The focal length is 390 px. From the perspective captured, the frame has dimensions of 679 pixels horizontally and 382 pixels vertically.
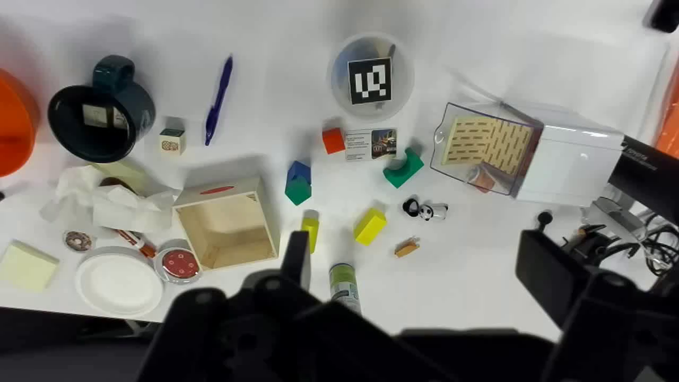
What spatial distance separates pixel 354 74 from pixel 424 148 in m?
0.207

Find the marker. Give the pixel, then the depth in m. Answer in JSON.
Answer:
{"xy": [369, 80], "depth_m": 0.504}

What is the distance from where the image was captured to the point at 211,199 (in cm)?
59.4

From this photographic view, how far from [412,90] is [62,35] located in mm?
500

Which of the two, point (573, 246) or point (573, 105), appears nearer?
point (573, 105)

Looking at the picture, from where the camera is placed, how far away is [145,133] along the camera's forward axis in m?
0.580

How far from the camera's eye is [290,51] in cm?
56.8

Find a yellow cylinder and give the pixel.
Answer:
[311, 233]

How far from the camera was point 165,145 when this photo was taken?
0.583 m

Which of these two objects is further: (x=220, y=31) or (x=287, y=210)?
(x=287, y=210)

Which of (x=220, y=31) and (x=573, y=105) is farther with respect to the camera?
(x=573, y=105)

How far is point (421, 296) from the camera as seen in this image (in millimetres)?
800

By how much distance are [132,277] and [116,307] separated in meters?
0.082

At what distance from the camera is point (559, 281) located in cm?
13.1

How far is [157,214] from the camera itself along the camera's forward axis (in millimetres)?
643

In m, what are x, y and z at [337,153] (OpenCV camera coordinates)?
(-0.008, -0.068, 0.642)

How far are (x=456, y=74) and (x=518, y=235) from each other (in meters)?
0.344

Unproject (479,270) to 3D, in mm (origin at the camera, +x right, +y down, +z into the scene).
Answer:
(275, 152, 780)

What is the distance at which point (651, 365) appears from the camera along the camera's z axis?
119 millimetres
